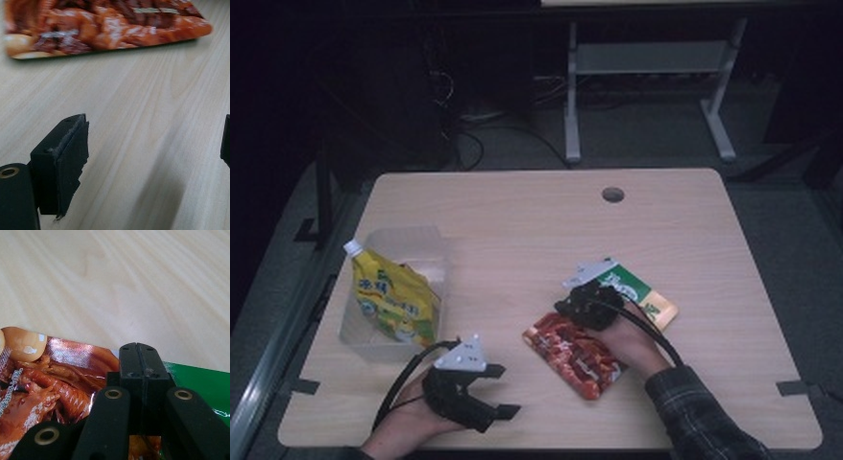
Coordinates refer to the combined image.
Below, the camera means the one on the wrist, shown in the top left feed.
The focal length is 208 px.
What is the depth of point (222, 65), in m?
0.178
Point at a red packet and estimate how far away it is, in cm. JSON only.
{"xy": [101, 23], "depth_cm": 15.8}
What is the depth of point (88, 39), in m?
0.151
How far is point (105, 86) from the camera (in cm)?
14.4
